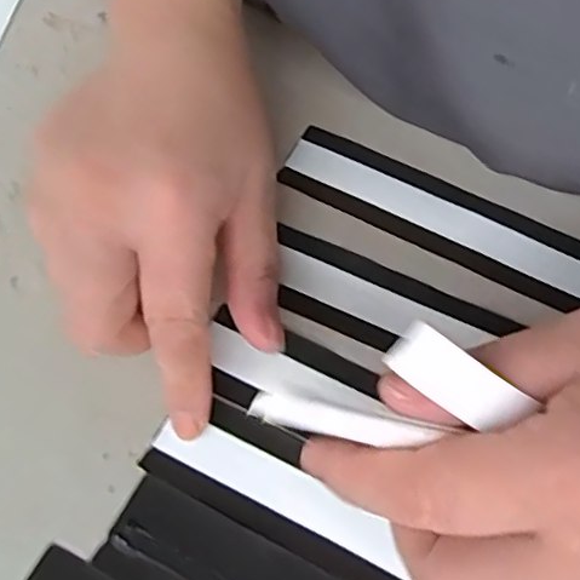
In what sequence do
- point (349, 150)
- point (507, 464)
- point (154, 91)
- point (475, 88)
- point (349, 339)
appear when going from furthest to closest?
point (349, 150) > point (349, 339) > point (154, 91) > point (475, 88) > point (507, 464)

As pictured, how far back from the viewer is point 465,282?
263 millimetres

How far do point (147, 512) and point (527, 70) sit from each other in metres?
0.193

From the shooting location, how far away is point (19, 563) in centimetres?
24.5

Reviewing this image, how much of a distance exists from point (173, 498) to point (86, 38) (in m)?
0.206

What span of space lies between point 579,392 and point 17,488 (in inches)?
7.50

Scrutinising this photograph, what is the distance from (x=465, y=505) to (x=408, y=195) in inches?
5.91

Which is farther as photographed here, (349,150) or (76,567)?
(349,150)

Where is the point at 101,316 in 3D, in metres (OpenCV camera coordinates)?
(-0.058, 0.007, 0.222)

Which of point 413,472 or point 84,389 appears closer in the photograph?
point 413,472

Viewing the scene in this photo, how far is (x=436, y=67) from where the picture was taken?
209mm

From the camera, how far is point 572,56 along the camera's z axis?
185mm

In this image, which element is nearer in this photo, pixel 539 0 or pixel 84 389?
pixel 539 0

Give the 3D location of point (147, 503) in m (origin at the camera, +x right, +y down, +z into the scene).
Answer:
(-0.048, 0.072, 0.248)

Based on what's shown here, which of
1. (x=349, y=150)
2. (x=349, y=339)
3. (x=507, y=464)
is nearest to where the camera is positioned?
(x=507, y=464)

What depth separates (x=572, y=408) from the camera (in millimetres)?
165

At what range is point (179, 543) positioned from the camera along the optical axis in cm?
24.4

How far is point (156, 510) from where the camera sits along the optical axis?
0.248 meters

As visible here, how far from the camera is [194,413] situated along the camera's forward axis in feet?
0.802

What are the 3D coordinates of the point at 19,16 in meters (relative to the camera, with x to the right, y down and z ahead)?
(-0.125, -0.128, 0.317)

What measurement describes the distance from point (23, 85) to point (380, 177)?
164 mm

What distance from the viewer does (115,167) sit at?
8.63 inches
